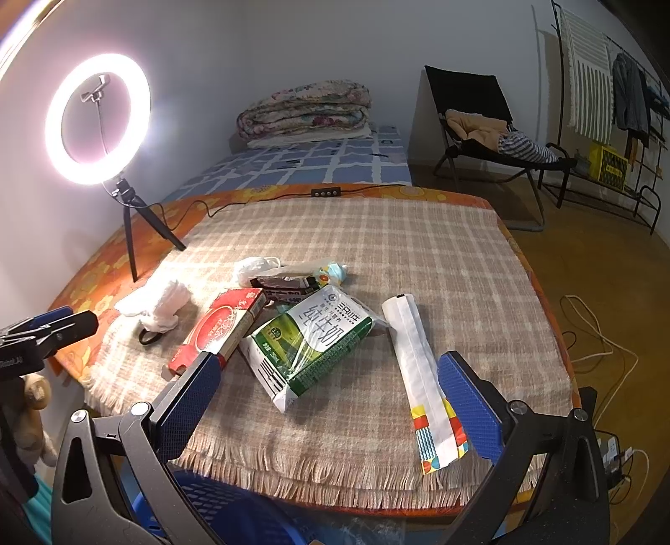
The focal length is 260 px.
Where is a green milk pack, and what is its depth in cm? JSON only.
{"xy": [292, 351], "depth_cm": 24.1}
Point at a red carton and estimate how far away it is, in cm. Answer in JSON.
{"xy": [233, 311], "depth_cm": 27.9}
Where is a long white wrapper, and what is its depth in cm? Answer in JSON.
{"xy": [415, 356], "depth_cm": 23.6}
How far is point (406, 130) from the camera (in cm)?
150.6
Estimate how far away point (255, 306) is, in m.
0.283
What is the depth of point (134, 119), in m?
0.286
